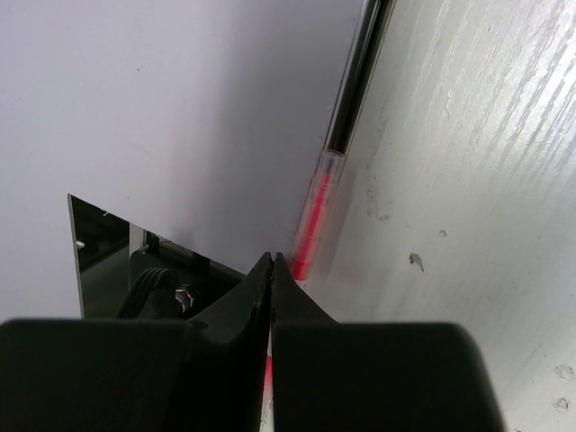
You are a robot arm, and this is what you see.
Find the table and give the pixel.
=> (468,180)
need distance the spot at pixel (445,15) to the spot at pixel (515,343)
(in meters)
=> 0.114
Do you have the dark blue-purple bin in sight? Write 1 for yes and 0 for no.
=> 0
